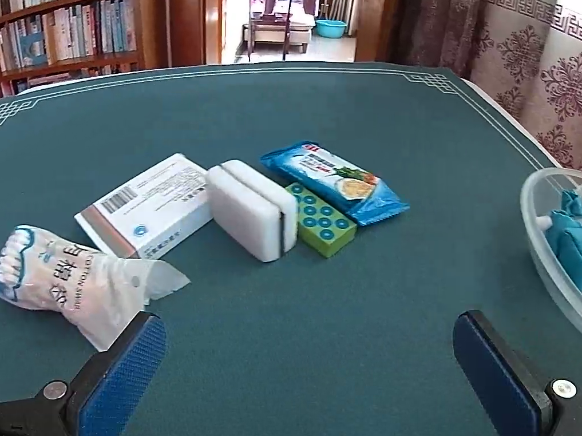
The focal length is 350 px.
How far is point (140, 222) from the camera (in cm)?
21.4
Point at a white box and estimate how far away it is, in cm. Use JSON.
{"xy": [143, 210], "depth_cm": 22.1}
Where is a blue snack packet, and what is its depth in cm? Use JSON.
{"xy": [335, 187], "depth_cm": 25.6}
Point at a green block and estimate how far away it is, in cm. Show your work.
Position in the image: (321, 222)
Opposite edges: (300, 239), (326, 204)
Size in pixels = √((326 − 300)² + (239 − 204)²) = 44 px
Real size ≈ 3.2 cm
Depth = focal length × real size ÷ size in pixels = 350 × 3.2 ÷ 44 = 25.5 cm
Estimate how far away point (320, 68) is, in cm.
48.6
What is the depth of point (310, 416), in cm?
15.6
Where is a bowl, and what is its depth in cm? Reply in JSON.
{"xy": [533, 222], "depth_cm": 23.0}
